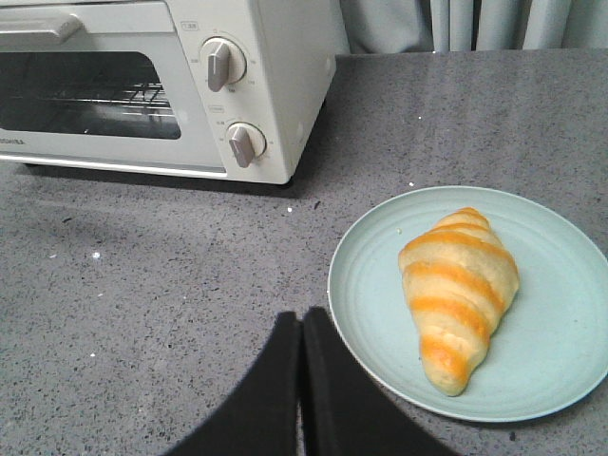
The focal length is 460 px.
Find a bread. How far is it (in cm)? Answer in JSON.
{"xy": [459, 273], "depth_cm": 31.6}
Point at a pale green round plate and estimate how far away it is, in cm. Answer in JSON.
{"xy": [547, 356], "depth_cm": 31.2}
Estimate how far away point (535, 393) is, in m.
0.294
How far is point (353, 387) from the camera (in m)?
0.079
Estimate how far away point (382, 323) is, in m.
0.347
